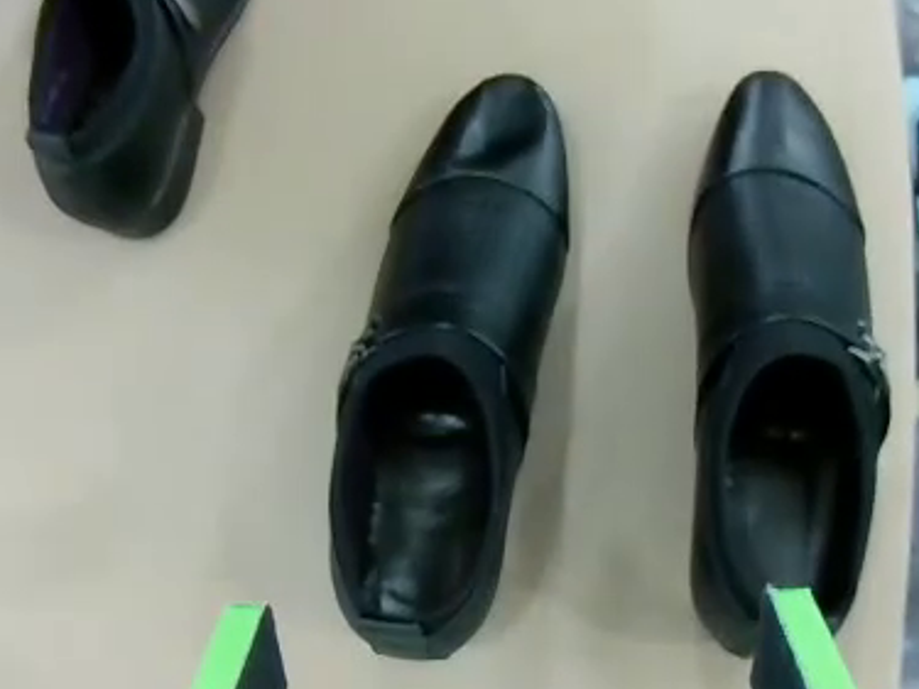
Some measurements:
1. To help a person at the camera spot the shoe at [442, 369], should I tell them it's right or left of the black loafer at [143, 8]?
Right.
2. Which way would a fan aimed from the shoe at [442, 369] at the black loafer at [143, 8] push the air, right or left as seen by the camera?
Left.
